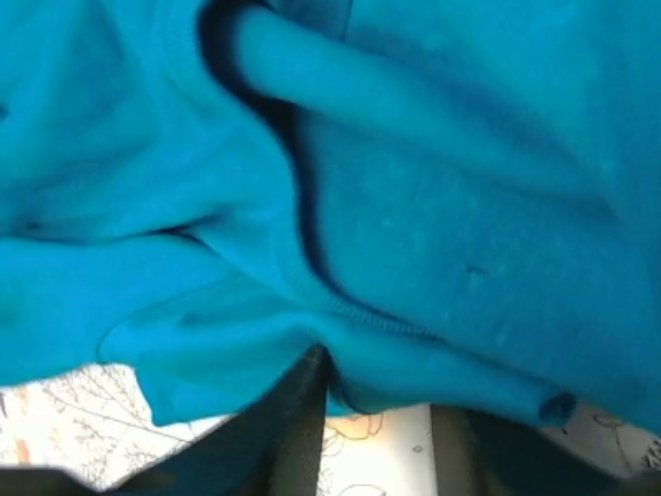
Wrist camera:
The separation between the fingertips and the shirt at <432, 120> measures 67mm.
